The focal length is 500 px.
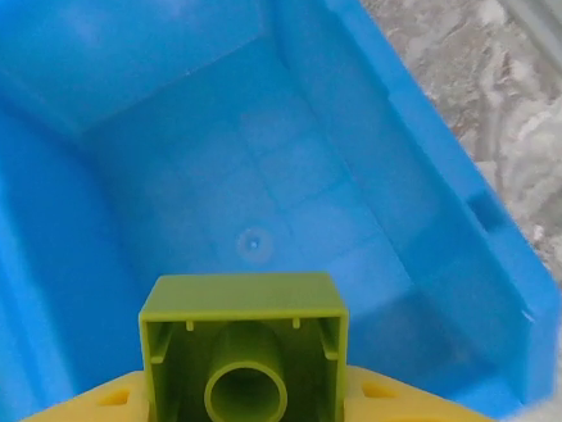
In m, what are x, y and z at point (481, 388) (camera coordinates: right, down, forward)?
(0.074, 0.066, 0.193)

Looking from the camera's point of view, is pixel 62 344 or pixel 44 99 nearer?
pixel 62 344

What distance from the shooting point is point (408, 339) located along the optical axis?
250 mm

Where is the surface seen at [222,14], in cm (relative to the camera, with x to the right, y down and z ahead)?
(-3.1, -10.2, 25.6)

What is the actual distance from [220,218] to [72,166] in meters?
0.08

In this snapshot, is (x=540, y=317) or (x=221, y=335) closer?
(x=221, y=335)

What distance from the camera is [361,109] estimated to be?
202mm

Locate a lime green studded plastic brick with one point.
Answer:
[244,348]

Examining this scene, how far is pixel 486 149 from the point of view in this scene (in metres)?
0.27

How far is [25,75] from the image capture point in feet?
0.73

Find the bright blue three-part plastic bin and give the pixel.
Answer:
(391, 91)

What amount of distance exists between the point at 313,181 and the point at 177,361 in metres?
0.20

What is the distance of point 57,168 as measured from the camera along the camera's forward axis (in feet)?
0.74

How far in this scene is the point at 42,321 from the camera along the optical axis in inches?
6.12

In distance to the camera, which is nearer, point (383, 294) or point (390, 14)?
point (383, 294)

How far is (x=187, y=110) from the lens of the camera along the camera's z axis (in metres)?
0.29

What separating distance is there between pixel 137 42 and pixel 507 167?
20.0 centimetres

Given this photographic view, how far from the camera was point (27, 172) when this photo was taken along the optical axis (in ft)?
0.64

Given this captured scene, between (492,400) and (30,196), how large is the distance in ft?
0.62
